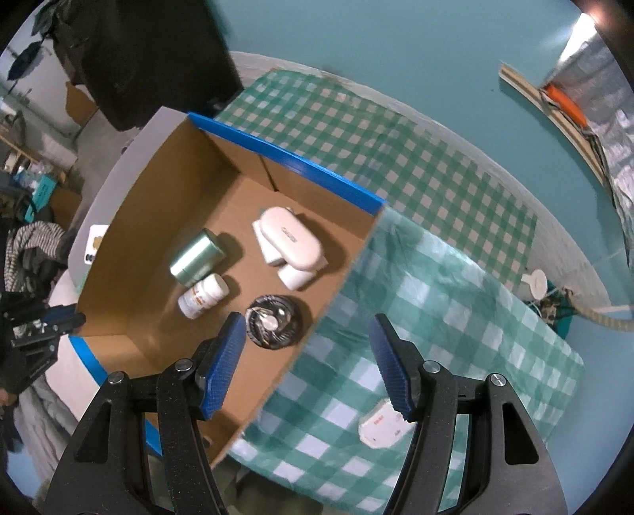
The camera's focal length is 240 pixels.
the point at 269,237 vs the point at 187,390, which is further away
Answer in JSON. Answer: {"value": "point at 269,237"}
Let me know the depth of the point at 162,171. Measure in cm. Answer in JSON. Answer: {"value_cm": 22.6}
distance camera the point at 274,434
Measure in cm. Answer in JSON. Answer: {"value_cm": 24.3}
